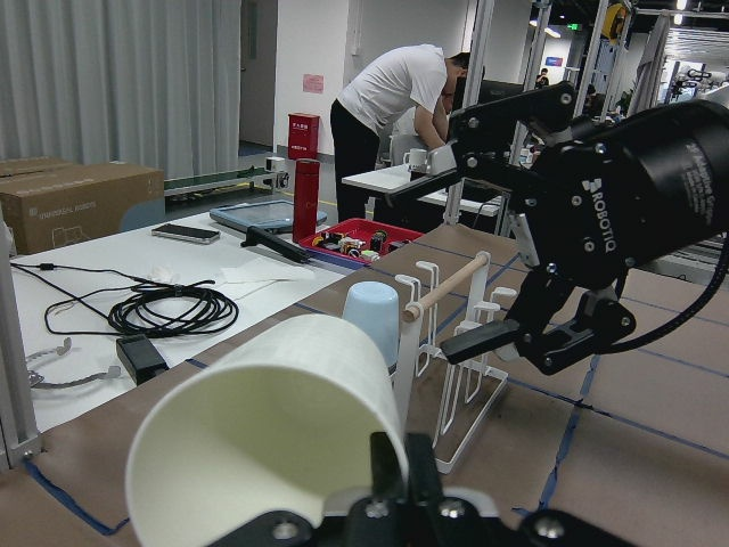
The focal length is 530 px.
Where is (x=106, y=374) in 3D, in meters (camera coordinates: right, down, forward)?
(-0.389, 0.147, 0.787)

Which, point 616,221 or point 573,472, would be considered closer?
point 616,221

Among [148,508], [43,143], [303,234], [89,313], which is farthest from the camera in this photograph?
[43,143]

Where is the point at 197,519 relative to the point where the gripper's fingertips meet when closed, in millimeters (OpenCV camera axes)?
(-69, 23, 14)

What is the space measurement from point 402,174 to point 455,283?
1856 millimetres

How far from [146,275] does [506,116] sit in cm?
104.7

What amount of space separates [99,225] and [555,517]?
3.172 meters

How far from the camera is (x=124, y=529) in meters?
0.460

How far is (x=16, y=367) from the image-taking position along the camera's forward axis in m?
0.480

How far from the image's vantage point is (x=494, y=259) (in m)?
1.232

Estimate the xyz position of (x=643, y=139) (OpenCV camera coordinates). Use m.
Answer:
(0.135, -0.067, 0.258)

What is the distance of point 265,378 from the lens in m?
0.212

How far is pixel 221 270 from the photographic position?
120.3 centimetres

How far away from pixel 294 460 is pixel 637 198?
0.662 ft

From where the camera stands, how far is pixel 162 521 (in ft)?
0.538

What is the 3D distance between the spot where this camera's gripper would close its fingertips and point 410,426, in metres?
0.489

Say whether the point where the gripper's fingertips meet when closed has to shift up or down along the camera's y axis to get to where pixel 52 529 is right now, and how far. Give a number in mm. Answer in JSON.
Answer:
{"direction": "down", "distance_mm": 160}

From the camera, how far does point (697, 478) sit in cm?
60.0

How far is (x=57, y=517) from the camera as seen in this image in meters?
0.462

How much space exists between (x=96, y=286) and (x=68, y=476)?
2.111 ft

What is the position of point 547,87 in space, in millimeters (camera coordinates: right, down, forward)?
(88, -92, 259)

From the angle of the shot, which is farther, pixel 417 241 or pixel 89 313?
pixel 417 241

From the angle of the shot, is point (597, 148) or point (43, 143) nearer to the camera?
point (597, 148)

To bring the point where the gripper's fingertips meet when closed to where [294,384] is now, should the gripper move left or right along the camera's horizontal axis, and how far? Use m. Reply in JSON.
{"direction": "left", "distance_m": 0.042}

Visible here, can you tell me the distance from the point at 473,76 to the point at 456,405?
90.0 cm

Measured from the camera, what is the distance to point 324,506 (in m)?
0.122

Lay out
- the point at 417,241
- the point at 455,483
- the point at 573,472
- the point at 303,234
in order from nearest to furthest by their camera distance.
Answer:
1. the point at 455,483
2. the point at 573,472
3. the point at 417,241
4. the point at 303,234
